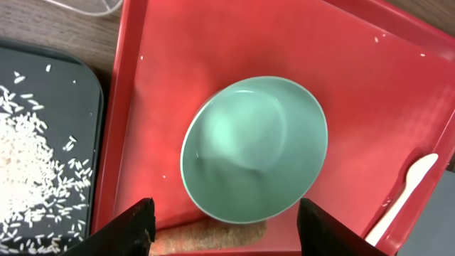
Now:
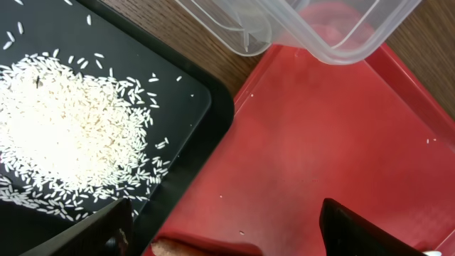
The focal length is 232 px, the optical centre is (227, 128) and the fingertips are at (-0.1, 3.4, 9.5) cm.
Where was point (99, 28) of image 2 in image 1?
out of view
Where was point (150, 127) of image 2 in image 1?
[46, 131]
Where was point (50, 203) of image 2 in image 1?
out of view
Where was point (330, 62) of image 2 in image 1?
out of view
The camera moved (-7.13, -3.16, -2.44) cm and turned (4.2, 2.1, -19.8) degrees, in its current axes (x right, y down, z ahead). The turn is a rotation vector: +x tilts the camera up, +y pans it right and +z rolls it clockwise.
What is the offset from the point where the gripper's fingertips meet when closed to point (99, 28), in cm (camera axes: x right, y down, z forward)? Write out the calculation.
Match in image 1: out of view, so can't triangulate
Depth by eye ≈ 15.9 cm
Right of the camera ≈ -9.0 cm
Down from the camera ≈ -7.0 cm
Offset = (right, down, depth) − fingertips = (-9.0, -7.0, 15.9) − (-0.1, 3.4, 9.5) = (-8.9, -10.4, 6.4) cm
Between the fingers? no
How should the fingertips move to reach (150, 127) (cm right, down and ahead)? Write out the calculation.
Match in image 1: (46, 131)
Lens distortion: small
With the camera's turn undone = (46, 131) rotated by (-4.2, -2.1, 19.8) degrees = (40, 84)
Shift in x = 40 − 150 = -110 px
Pixels from centre = 40 − 227 = -187 px
Depth = (focal length × move right − pixels from centre × move ahead) / shift = (232 × (-7.13) − (-187) × (-2.44)) / (-110) = (-1654.16 − 456.28) / (-110) = -2110.44 / (-110) = 19.2 cm
Right of the camera = (x − centre x) × depth / focal length = (150 − 227) × 19.2 / 232 = -6.4 cm
Down from the camera = (y − centre y) × depth / focal length = (127 − 128) × 19.2 / 232 = -0.1 cm
Offset = (right, down, depth) − fingertips = (-6.4, -0.1, 19.2) − (-0.1, 3.4, 9.5) = (-6.3, -3.5, 9.7) cm
Between the fingers? no
